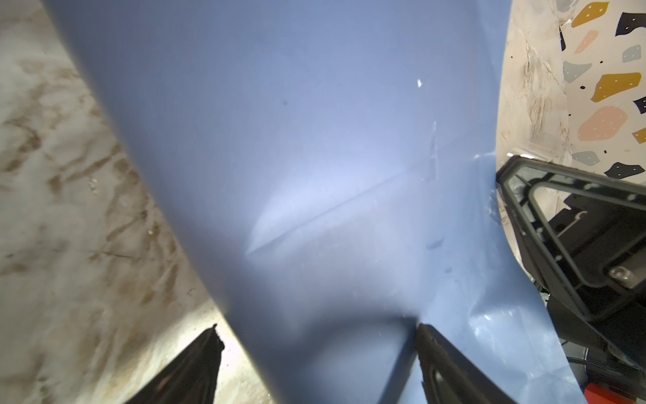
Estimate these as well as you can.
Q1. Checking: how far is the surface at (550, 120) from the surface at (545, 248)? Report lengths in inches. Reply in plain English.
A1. The distance from the surface at (550, 120) to the surface at (545, 248) is 15.6 inches.

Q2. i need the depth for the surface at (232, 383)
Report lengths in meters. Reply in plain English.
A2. Looking through the camera, the surface at (232, 383) is about 0.128 meters away.

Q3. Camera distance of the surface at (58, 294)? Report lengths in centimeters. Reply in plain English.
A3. The range from the camera to the surface at (58, 294) is 9.3 centimeters.

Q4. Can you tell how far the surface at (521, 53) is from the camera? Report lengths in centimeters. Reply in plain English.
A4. The camera sees the surface at (521, 53) at a depth of 30.5 centimeters.

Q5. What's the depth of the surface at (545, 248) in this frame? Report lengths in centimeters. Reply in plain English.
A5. From the lens, the surface at (545, 248) is about 11.6 centimeters away.

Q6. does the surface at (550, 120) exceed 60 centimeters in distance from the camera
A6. No.

